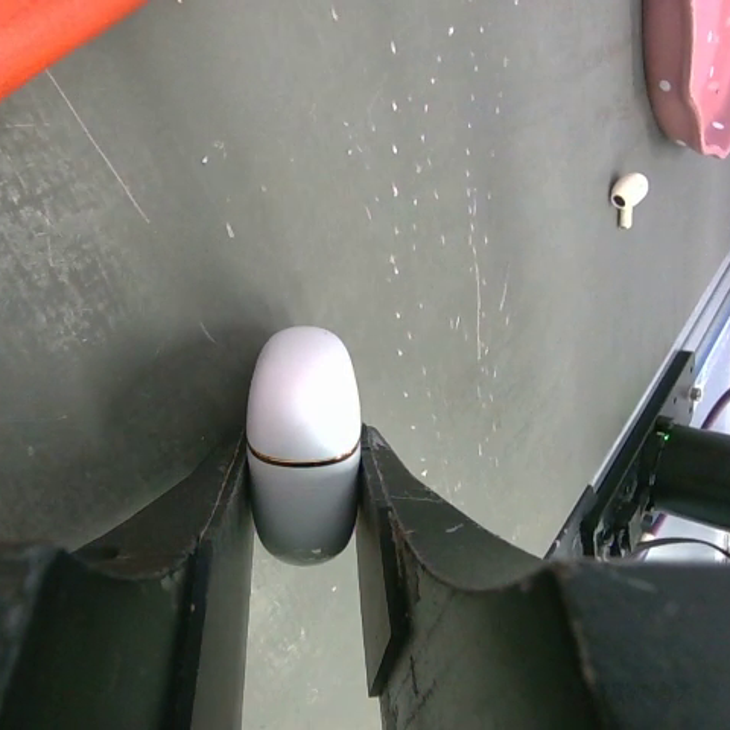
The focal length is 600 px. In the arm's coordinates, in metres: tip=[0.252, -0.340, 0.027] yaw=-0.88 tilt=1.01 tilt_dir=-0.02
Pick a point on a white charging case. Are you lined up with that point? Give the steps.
White charging case: at (303, 411)
Where the gripper would land if lowered vertically: (268, 431)
Offset right in the picture ≈ -0.023 m (measured parallel to the ground, though from here the point appears right of the landing spot)
Offset up in the picture ≈ 0.016 m
Picture right, in the arm's axes = (cos(yaw), sin(yaw)) = (cos(-0.88), sin(-0.88)) = (0.637, -0.771)
Picture up, in the arm's axes = (-sin(yaw), cos(yaw)) = (0.771, 0.637)
Move = offset right · picture right + offset up · picture up = -0.023 · (0.637, -0.771) + 0.016 · (0.771, 0.637) = (-0.002, 0.028) m
Goal = tip + move = (0.252, -0.340) + (-0.002, 0.028) = (0.250, -0.312) m
Length of the move = √((-0.002)² + 0.028²) = 0.028 m
Lined up (within 0.02 m)? 0.028 ≥ 0.02, so no
